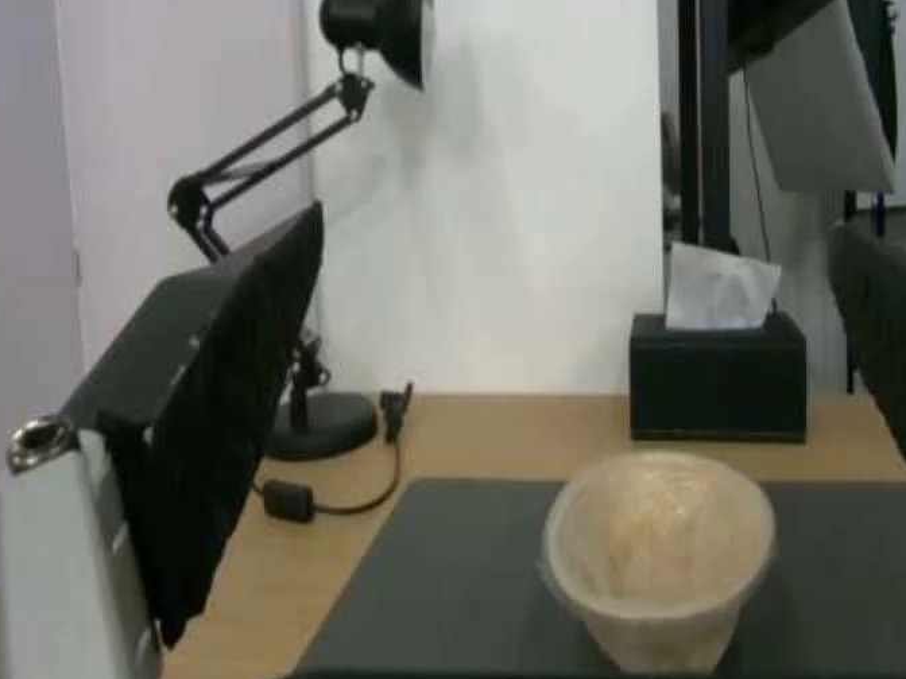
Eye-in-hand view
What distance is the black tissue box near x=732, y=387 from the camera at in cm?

76 centimeters

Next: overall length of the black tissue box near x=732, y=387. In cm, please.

20 centimeters

